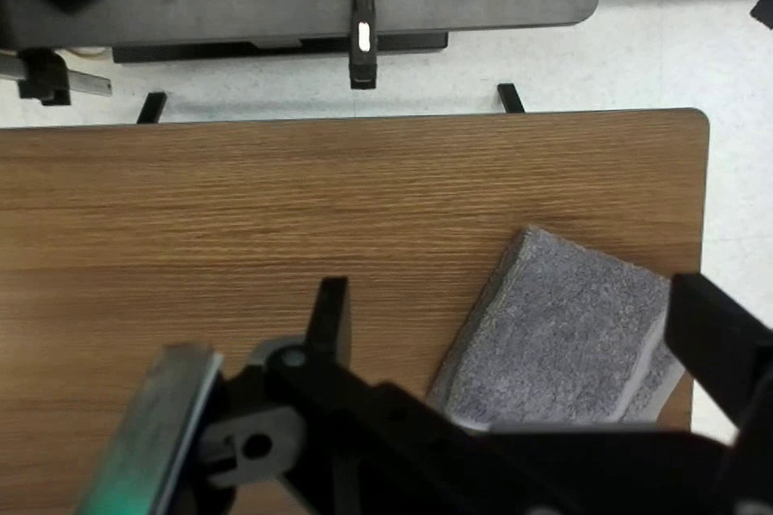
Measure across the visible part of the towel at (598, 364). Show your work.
True size: about 18.5 cm
Endpoints: (470, 313), (670, 393)
Apparent size = sqrt((670 - 470)^2 + (393 - 313)^2) = 215 px
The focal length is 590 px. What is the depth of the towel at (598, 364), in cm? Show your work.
Depth = focal length * true size / apparent size = 590 * 18.5 / 215 = 50.8 cm
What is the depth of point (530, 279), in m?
0.476
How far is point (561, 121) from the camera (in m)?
0.486
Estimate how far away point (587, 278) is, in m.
0.484
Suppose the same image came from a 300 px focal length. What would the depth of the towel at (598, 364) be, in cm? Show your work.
Depth = focal length * true size / apparent size = 300 * 18.5 / 215 = 25.8 cm
